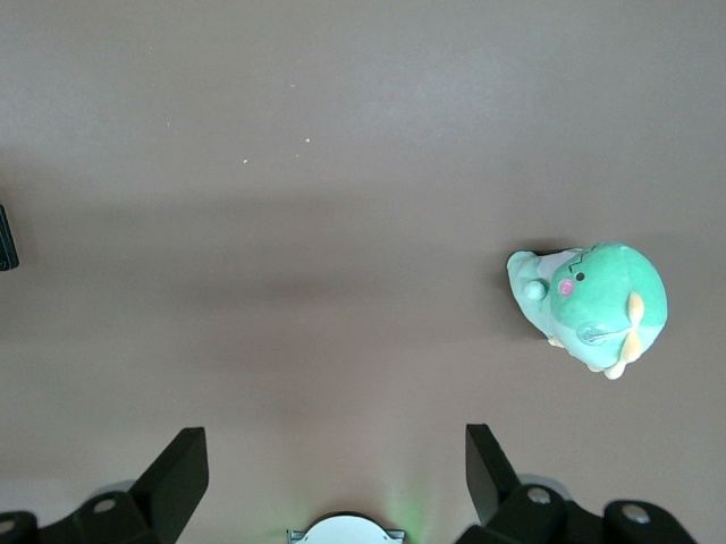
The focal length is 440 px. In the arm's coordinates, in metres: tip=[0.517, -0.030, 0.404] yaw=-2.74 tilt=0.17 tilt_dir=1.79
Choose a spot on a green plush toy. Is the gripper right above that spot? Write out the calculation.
Green plush toy: at (596, 300)
Spot straight below the gripper: (363, 231)
Error right in the image ≈ 0.221 m
Error up in the image ≈ -0.038 m
Image right, in the arm's axes = (cos(yaw), sin(yaw)) = (cos(-2.74), sin(-2.74)) = (-0.920, -0.391)
Image up, in the arm's axes = (-sin(yaw), cos(yaw)) = (0.391, -0.920)
Move = error right · image right + error up · image up = 0.221 · (-0.920, -0.391) + (-0.038) · (0.391, -0.920) = (-0.218, -0.051) m
New position = tip + move = (0.517, -0.030) + (-0.218, -0.051) = (0.299, -0.081) m
Length of the move = √((-0.218)² + (-0.051)²) = 0.224 m
Lined up (within 0.02 m)? 0.224 ≥ 0.02, so no
